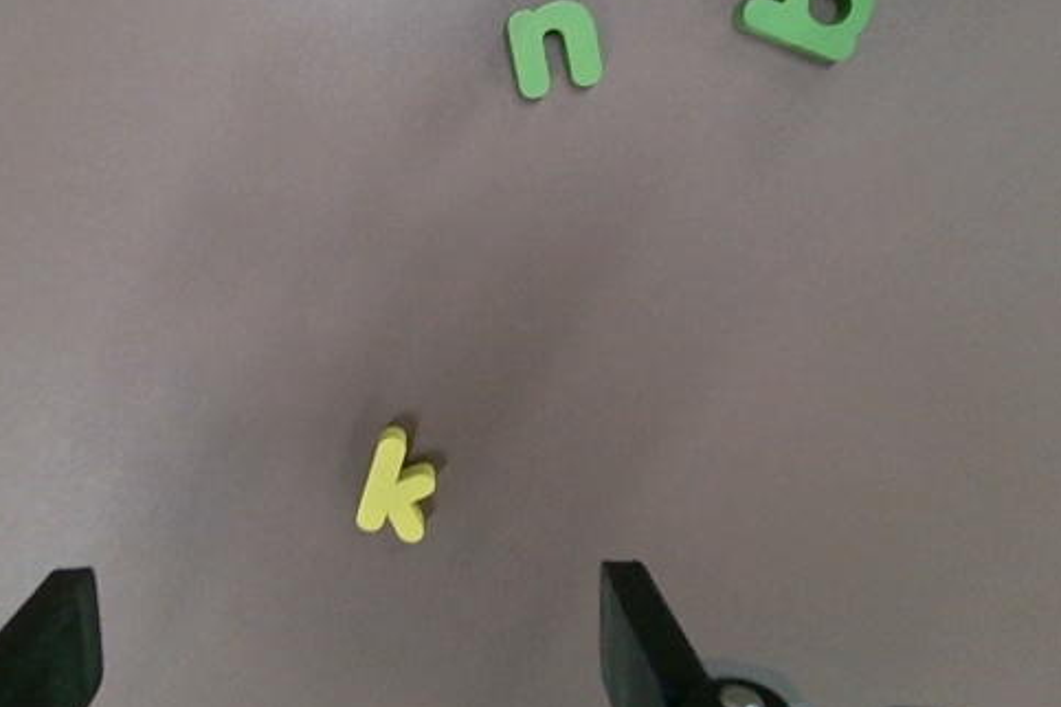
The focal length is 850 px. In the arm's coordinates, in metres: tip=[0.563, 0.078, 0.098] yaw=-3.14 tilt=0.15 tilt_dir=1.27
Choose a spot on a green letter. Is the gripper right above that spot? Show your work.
Green letter: at (563, 16)
Going straight down, the gripper lands at: (384, 378)
Gap right in the image ≈ 0.050 m
Gap up in the image ≈ 0.106 m
Image right, in the arm's axes = (cos(yaw), sin(yaw)) = (cos(-3.14), sin(-3.14)) = (-1.000, -0.002)
Image up, in the arm's axes = (-sin(yaw), cos(yaw)) = (0.002, -1.000)
Move = gap right · image right + gap up · image up = 0.050 · (-1.000, -0.002) + 0.106 · (0.002, -1.000) = (-0.050, -0.106) m
Goal = tip + move = (0.563, 0.078) + (-0.050, -0.106) = (0.513, -0.028) m
Length of the move = √((-0.050)² + (-0.106)²) = 0.117 m
Lined up (within 0.02 m)? 0.117 ≥ 0.02, so no
